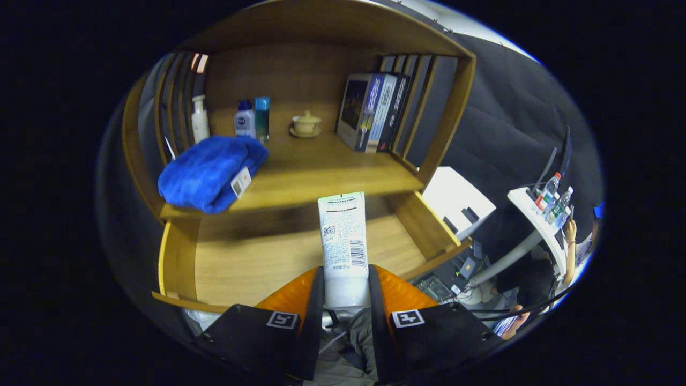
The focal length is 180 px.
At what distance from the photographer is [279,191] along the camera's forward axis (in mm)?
306

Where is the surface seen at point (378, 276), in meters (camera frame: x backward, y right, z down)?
(-0.119, 0.023, 0.066)

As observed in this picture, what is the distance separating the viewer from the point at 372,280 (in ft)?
0.371

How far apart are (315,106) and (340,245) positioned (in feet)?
1.603

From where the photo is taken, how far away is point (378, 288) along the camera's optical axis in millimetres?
100

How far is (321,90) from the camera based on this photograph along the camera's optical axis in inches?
16.31

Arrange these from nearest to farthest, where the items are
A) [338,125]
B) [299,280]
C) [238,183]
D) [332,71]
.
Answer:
[299,280], [238,183], [332,71], [338,125]

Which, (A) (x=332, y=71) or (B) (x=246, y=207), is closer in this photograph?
(B) (x=246, y=207)

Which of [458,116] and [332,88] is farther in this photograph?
[332,88]

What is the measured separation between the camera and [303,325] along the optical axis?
0.060m

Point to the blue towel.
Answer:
(209,171)

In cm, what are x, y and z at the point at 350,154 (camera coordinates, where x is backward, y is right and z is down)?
(-44.9, 0.8, -13.7)

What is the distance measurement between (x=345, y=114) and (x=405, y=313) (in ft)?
1.733

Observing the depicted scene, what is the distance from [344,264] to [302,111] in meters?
0.498

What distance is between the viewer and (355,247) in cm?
13.2

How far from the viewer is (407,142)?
42.0 centimetres

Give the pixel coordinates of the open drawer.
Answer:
[241, 258]

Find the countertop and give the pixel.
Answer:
[321,166]

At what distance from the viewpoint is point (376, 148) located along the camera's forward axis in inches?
18.54

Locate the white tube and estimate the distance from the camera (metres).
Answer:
[343,236], 0.137 metres

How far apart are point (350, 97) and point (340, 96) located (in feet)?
0.197
